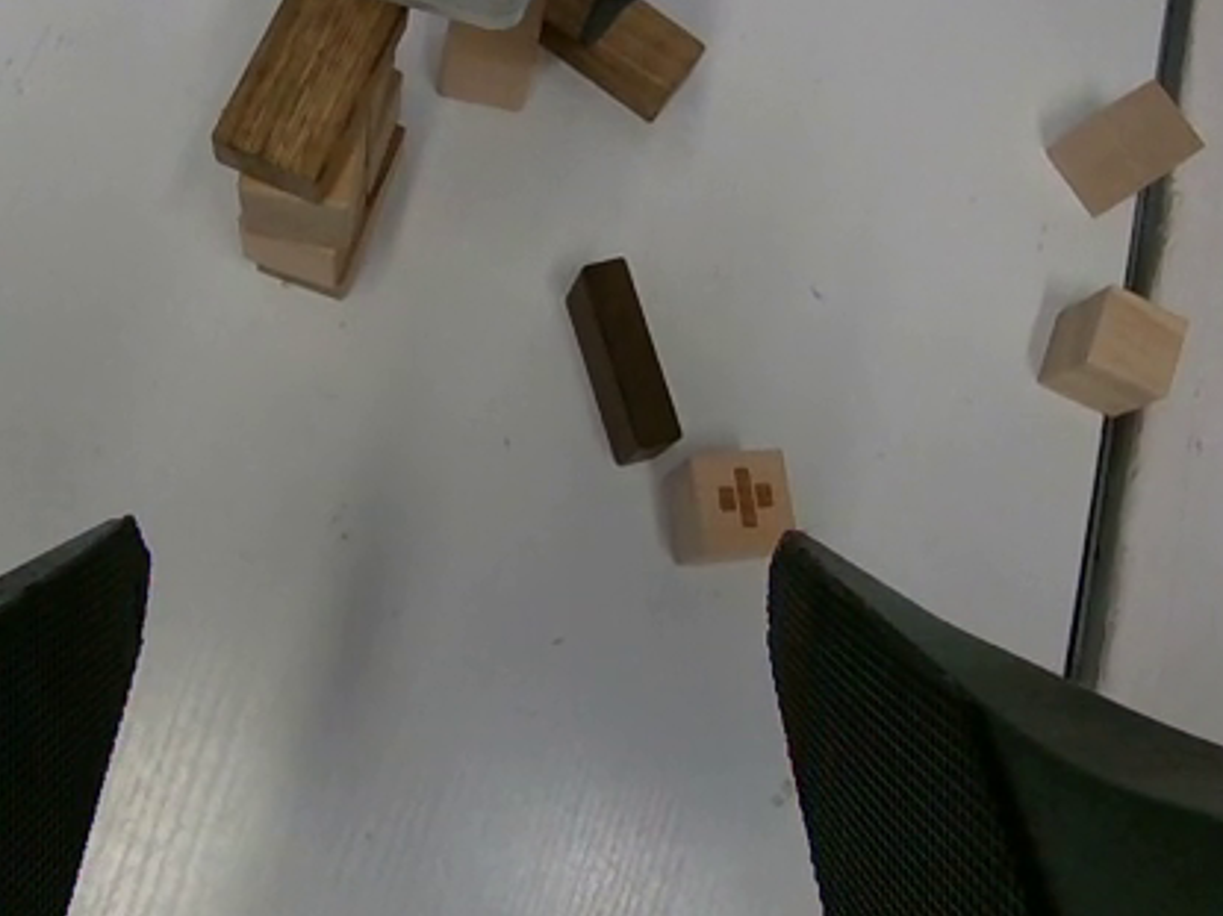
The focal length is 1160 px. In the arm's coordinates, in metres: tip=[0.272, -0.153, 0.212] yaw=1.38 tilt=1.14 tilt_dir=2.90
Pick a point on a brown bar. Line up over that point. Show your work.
Brown bar: pixel (602, 304)
Spot straight below the gripper: (407, 646)
Offset right in the picture ≈ 0.056 m
Offset up in the picture ≈ 0.101 m
Picture right, in the arm's axes = (cos(yaw), sin(yaw)) = (cos(1.38), sin(1.38)) = (0.190, 0.982)
Picture up, in the arm's axes = (-sin(yaw), cos(yaw)) = (-0.982, 0.190)
Move = offset right × picture right + offset up × picture up = 0.056 × (0.190, 0.982) + 0.101 × (-0.982, 0.190) = (-0.089, 0.074) m
Goal = tip + move = (0.272, -0.153) + (-0.089, 0.074) = (0.183, -0.079) m
Distance to move = √((-0.089)² + 0.074²) = 0.116 m
Lined up before moving (within 0.02 m)? 0.116 ≥ 0.02, so no
